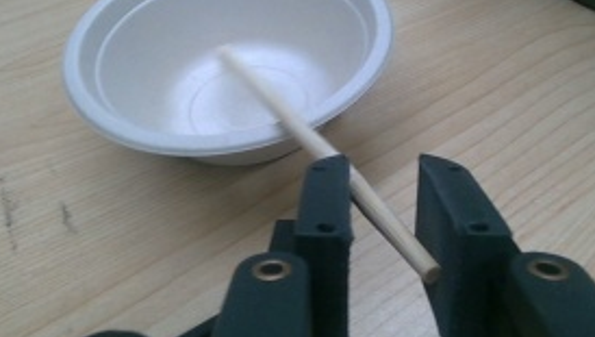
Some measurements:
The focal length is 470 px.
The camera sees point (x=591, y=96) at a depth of 0.21 metres.
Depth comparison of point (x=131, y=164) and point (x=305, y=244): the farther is point (x=131, y=164).
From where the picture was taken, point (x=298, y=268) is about 0.07 metres away.
